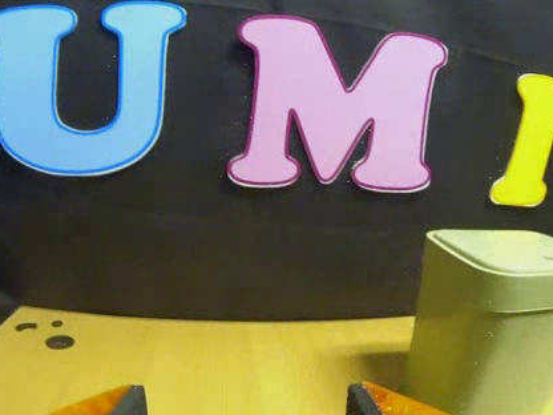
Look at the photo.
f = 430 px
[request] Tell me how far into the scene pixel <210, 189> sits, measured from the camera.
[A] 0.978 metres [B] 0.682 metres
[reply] B
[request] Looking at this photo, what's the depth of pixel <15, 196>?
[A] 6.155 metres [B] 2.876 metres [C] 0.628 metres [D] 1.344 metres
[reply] C
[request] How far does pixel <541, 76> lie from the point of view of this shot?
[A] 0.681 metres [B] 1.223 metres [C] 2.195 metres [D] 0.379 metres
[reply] A
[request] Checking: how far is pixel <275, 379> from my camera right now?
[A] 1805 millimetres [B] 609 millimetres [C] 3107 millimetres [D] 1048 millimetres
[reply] B
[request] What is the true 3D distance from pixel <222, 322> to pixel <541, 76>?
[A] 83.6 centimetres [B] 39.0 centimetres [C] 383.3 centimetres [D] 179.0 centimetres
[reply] A
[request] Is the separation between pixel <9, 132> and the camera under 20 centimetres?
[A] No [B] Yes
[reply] A
